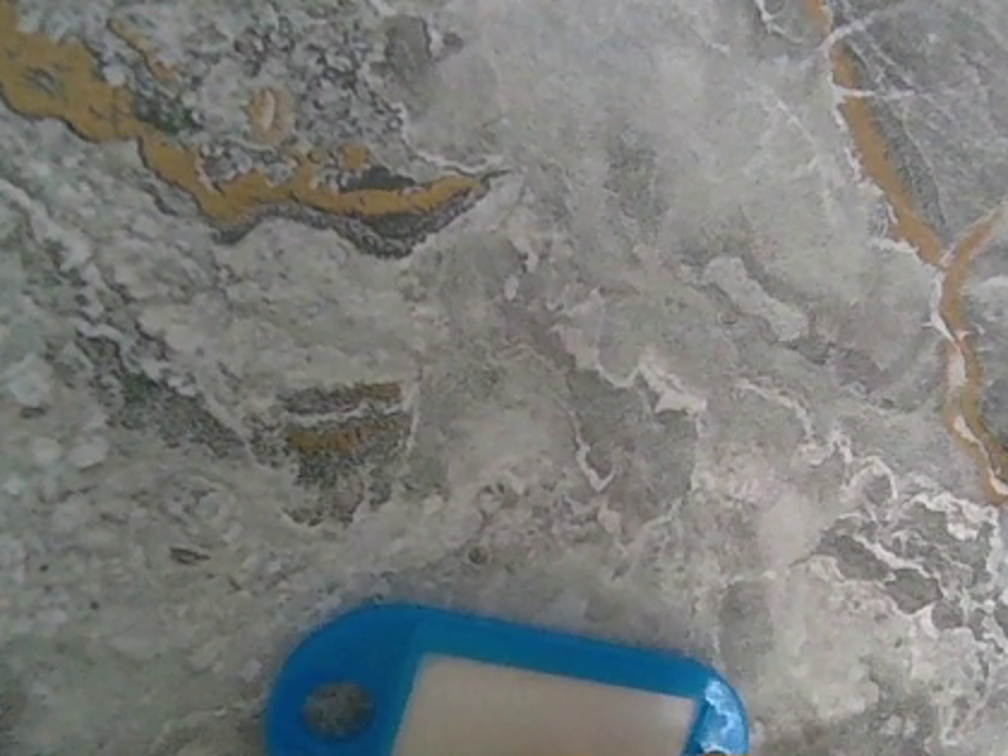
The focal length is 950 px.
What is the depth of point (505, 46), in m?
0.09
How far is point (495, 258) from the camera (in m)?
0.09
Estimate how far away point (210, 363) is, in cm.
8.1
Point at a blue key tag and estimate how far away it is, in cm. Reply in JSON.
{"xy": [399, 706], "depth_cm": 8.9}
